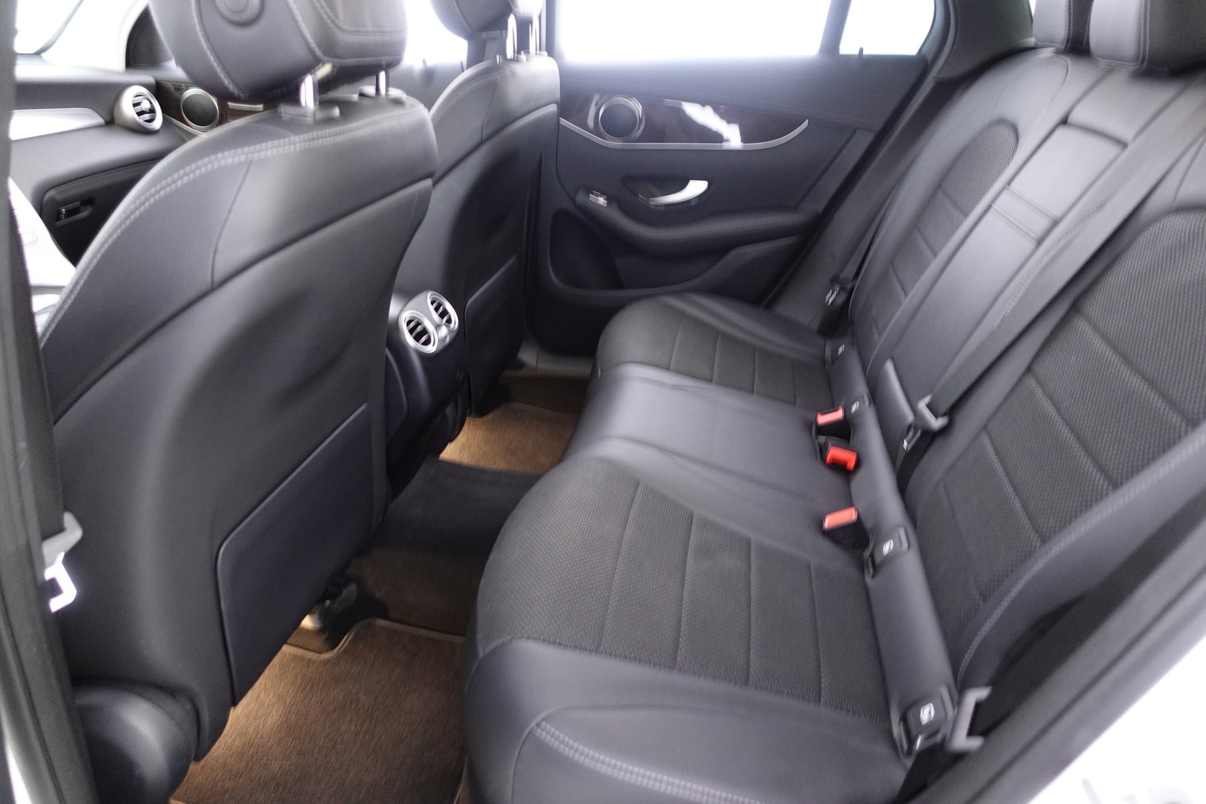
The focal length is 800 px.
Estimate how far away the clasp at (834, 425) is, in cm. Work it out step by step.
Edges: (814, 425), (850, 425)
True size ~ 6.2 cm
Size in pixels = 850 - 814 = 36 px
Distance from the camera = focal length * true size / size in pixels = 800 * 6.2 / 36 = 137.8 cm
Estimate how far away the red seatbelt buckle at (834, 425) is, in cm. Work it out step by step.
Edges: (814, 425), (850, 425)
True size ~ 6.2 cm
Size in pixels = 850 - 814 = 36 px
Distance from the camera = focal length * true size / size in pixels = 800 * 6.2 / 36 = 137.8 cm
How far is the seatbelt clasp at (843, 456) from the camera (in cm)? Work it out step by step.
Edges: (825, 452), (857, 462)
True size ~ 5.4 cm
Size in pixels = sqrt((857 - 825)**2 + (462 - 452)**2) = 34 px
Distance from the camera = focal length * true size / size in pixels = 800 * 5.4 / 34 = 127.1 cm
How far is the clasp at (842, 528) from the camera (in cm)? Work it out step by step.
Edges: (822, 531), (867, 531)
True size ~ 6.2 cm
Size in pixels = 867 - 822 = 45 px
Distance from the camera = focal length * true size / size in pixels = 800 * 6.2 / 45 = 110.2 cm
